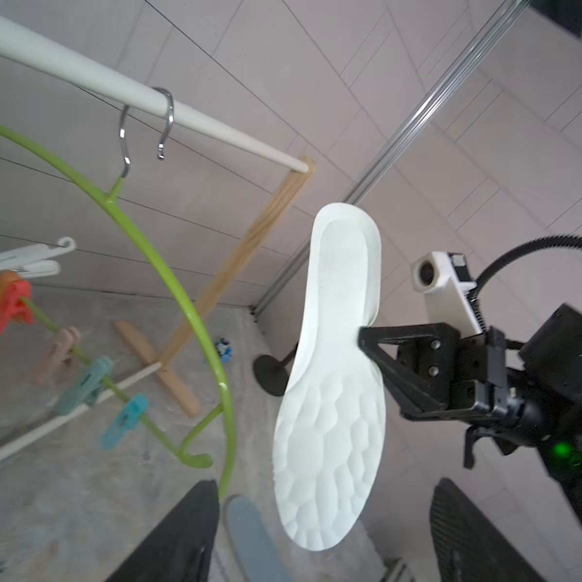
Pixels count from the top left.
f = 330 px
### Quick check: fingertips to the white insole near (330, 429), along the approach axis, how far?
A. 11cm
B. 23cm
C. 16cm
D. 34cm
A

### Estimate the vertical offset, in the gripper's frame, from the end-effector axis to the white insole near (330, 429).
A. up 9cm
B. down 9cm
B

